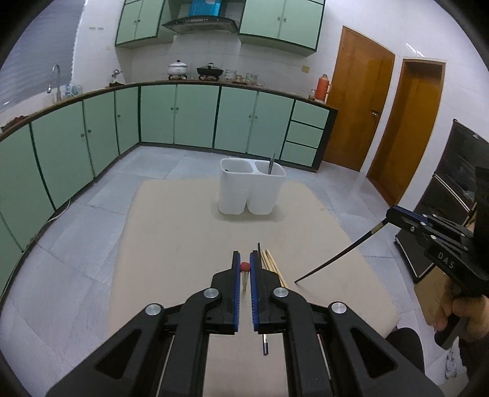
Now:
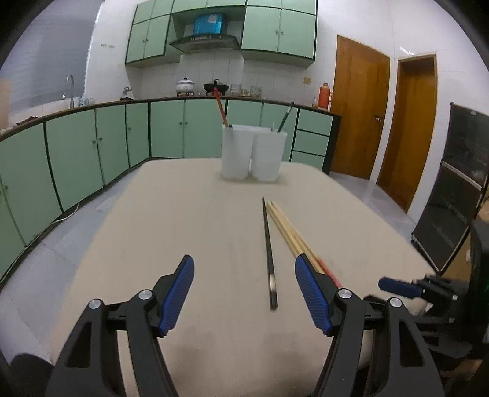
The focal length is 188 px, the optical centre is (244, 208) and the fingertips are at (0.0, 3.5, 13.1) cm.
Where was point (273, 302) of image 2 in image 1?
[265, 350]
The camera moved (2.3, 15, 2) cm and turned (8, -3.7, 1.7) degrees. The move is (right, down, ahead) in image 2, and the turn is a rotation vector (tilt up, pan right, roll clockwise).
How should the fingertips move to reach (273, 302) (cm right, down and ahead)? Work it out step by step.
Same point in image 1: (265, 350)
Lens distortion: too large to triangulate
Depth ≈ 17.1 cm
Right of the camera ≈ 2.9 cm
Down from the camera ≈ 9.5 cm
From the fingertips = (right, down, depth) − fingertips = (2.9, 9.5, 17.1) − (0.0, 3.5, 13.1) = (2.9, 6.0, 4.0) cm
Between the fingers? no
